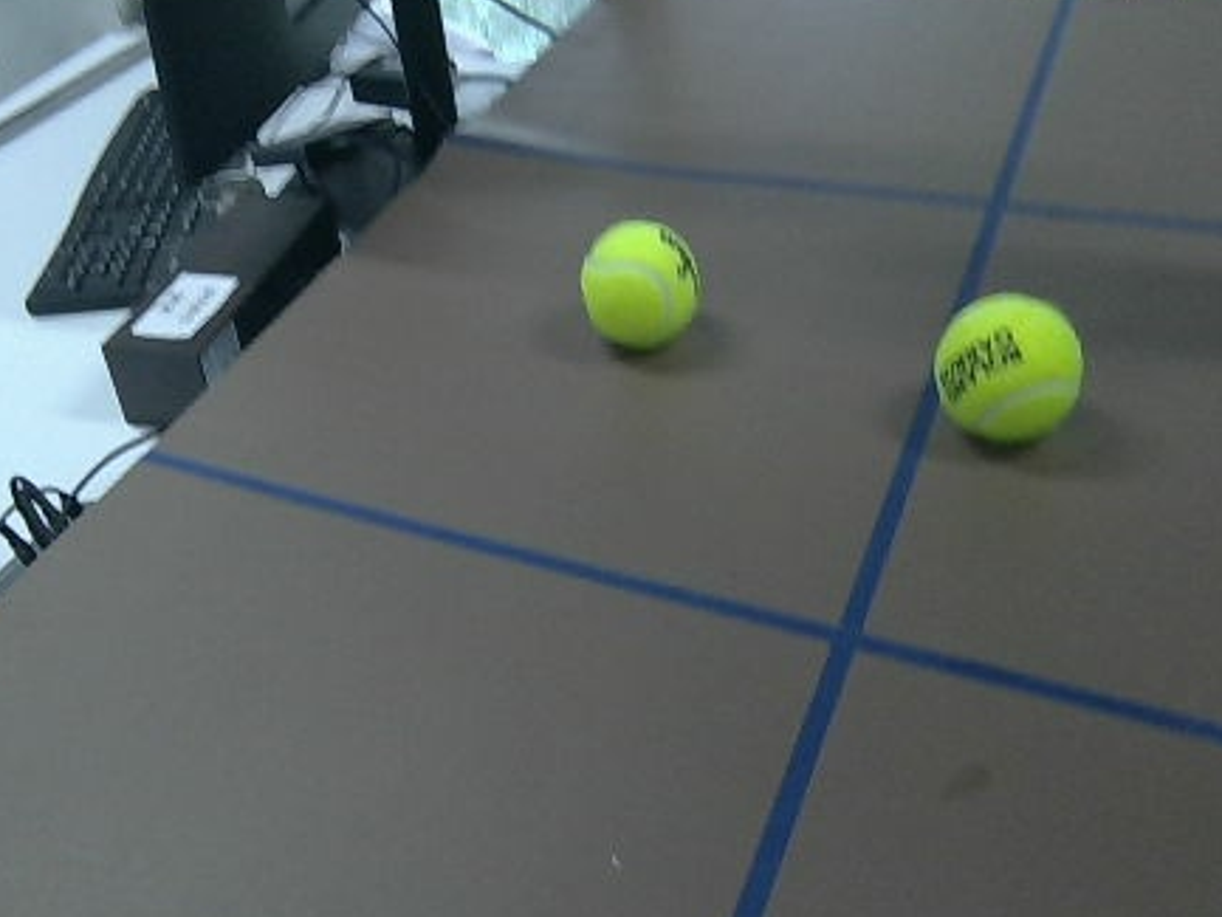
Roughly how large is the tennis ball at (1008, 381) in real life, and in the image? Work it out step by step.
Physical size ≈ 8.0 cm
Opposite edges: (1008, 294), (1008, 444)
Size in pixels = 444 - 294 = 150 px
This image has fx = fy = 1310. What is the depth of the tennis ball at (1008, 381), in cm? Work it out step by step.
Distance = focal length · physical size / size in pixels = 1310 · 8.0 / 150 = 69.9 cm
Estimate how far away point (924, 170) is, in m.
0.982
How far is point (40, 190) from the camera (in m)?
1.538
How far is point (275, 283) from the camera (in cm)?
100.7
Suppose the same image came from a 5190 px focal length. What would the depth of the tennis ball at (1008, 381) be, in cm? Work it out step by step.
Distance = focal length · physical size / size in pixels = 5190 · 8.0 / 150 = 276.8 cm
